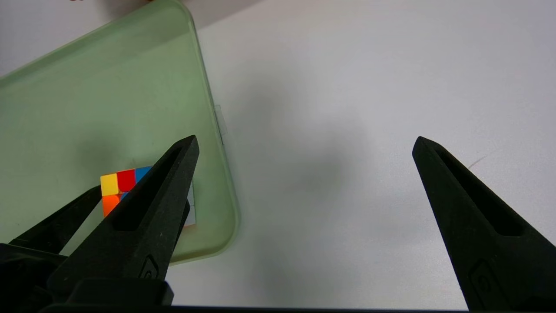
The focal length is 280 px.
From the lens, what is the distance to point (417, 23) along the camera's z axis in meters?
0.239

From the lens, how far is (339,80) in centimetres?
25.3

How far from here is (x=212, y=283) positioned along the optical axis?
0.272 metres

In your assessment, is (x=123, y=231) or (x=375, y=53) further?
(x=375, y=53)

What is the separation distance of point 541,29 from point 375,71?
0.405ft

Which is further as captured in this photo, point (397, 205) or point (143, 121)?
point (143, 121)

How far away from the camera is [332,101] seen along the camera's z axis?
0.253 metres

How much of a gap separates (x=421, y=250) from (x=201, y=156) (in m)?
0.215

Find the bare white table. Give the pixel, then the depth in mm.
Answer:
[348,86], 251 mm

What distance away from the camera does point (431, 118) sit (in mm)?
231

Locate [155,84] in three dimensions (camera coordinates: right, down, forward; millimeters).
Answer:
(-134, -80, 302)

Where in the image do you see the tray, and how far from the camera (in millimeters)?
(108, 86), 318 millimeters

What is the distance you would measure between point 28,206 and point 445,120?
46.3 centimetres

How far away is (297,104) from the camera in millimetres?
262

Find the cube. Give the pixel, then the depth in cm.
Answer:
(117, 186), 23.9 cm

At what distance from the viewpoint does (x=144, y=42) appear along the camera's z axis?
309mm

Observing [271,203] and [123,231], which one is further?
[271,203]

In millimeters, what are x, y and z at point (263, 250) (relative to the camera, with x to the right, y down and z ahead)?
(-16, 85, 261)

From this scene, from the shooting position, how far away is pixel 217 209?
274mm

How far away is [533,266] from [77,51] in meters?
0.431
